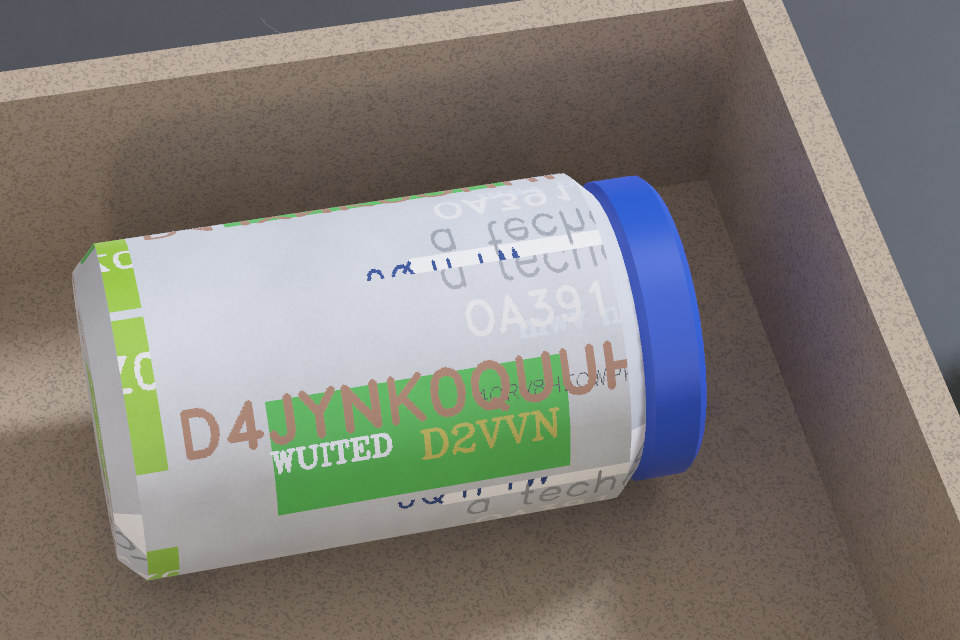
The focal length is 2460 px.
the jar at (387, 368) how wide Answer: 7.9cm
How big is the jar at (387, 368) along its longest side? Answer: 14.1cm
